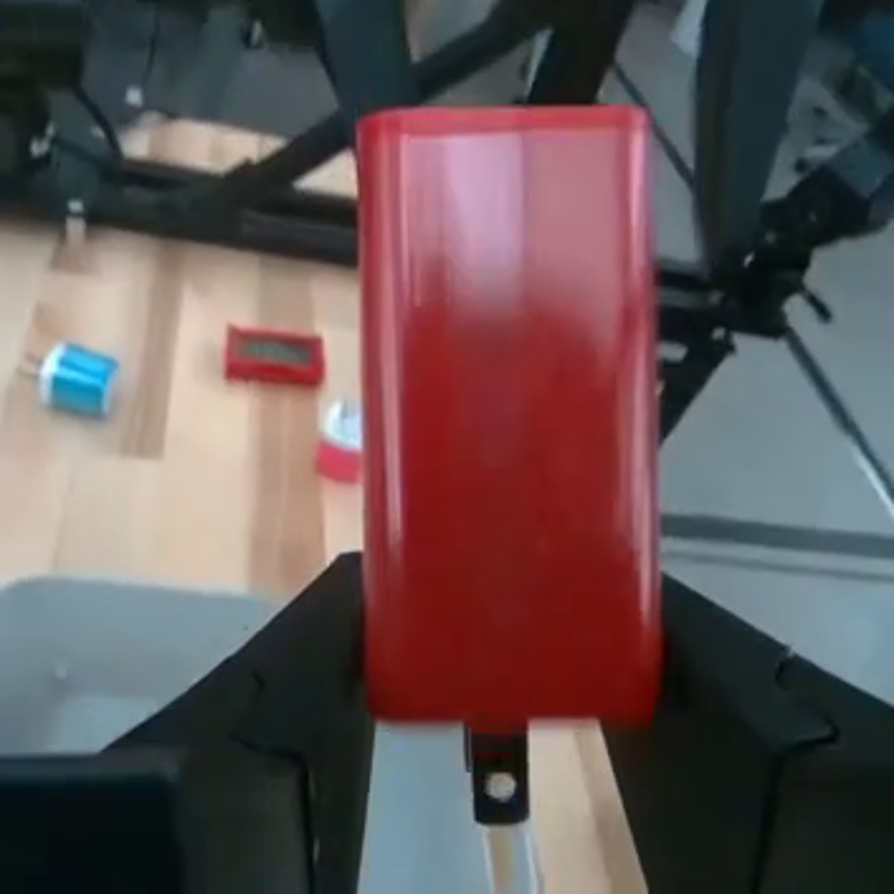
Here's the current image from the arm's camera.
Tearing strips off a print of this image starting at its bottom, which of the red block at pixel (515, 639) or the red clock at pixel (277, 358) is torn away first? the red block
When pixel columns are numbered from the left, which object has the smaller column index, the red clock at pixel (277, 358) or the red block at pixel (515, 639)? the red clock
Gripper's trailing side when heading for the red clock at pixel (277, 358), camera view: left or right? right
